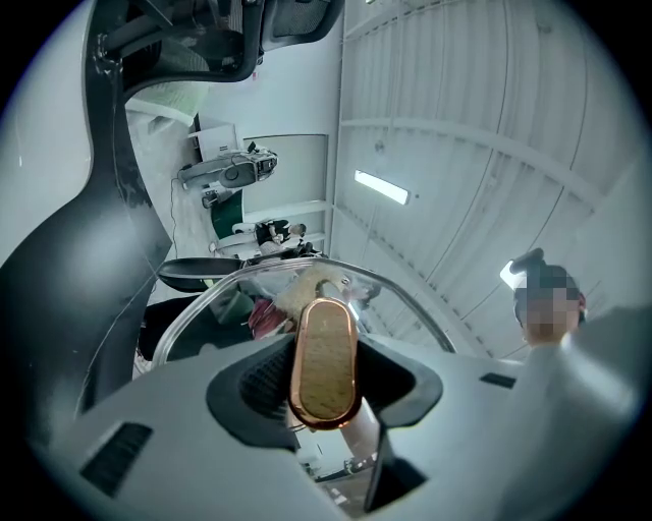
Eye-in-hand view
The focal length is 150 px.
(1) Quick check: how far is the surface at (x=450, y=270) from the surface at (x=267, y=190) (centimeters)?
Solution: 350.6 centimeters
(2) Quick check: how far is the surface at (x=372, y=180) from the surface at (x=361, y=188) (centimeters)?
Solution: 86.6 centimeters
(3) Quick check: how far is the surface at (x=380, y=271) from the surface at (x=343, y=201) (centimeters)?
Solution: 186.2 centimeters
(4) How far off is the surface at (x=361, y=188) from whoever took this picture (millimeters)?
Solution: 2865 millimeters
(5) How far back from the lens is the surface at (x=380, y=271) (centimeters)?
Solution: 292.0 centimeters
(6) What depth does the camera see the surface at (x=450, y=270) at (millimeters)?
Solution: 1587 millimeters
